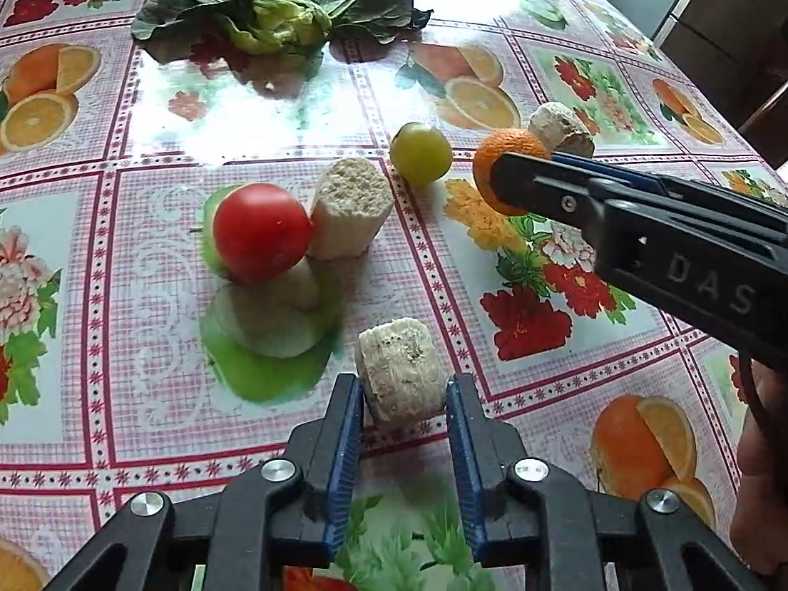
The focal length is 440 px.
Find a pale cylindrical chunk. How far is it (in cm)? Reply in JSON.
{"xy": [402, 379], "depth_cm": 11.6}
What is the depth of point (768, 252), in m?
0.068
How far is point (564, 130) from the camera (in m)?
0.208
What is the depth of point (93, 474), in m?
0.094
